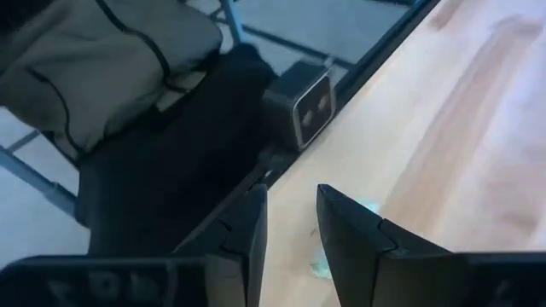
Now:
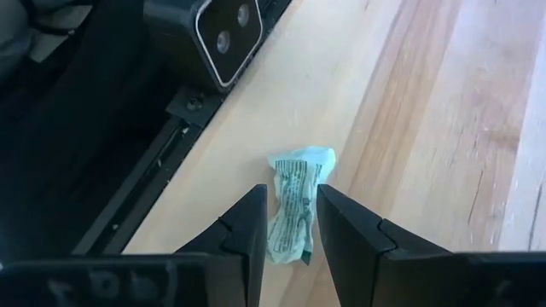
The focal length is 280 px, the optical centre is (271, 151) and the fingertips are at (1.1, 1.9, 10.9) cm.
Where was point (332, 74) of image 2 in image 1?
[384, 148]
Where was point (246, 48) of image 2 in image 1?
[320, 124]
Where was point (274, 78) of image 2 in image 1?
[337, 147]
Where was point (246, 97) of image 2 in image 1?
[315, 158]
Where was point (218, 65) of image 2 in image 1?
[303, 134]
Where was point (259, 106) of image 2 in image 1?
[324, 165]
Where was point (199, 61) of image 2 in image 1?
[290, 130]
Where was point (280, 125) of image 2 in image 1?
[338, 181]
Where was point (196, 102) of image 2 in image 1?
[279, 156]
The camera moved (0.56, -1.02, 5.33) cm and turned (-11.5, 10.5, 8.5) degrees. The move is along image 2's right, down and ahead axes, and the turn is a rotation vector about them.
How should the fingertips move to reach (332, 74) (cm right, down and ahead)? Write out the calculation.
In image 1: (384, 148)
Lens distortion: small
Corrected for the turn = (384, 148) rotated by (11.5, -10.5, -8.5) degrees = (324, 80)
Parallax in x = 324 - 332 = -8 px, too small to triangulate
Estimated depth ≈ 15.2 cm
Right of the camera = (x - centre x) · depth / focal length = (332 - 271) · 15.2 / 280 = 3.3 cm
Down from the camera = (y - centre y) · depth / focal length = (74 - 151) · 15.2 / 280 = -4.2 cm
Offset = (right, down, depth) - fingertips = (3.3, -4.2, 15.2) - (1.1, 1.9, 10.9) = (2.2, -6.1, 4.3) cm
Between the fingers? no
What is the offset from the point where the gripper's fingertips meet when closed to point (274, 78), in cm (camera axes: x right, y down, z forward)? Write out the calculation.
In image 1: (337, 147)
Lens distortion: small
Corrected for the turn = (337, 147) rotated by (11.5, -10.5, -8.5) degrees = (280, 85)
Parallax in y = 85 - 78 = 7 px, too small to triangulate
Estimated depth ≈ 15.4 cm
Right of the camera = (x - centre x) · depth / focal length = (274 - 271) · 15.4 / 280 = 0.2 cm
Down from the camera = (y - centre y) · depth / focal length = (78 - 151) · 15.4 / 280 = -4.0 cm
Offset = (right, down, depth) - fingertips = (0.2, -4.0, 15.4) - (1.1, 1.9, 10.9) = (-0.9, -5.9, 4.5) cm
Between the fingers? no
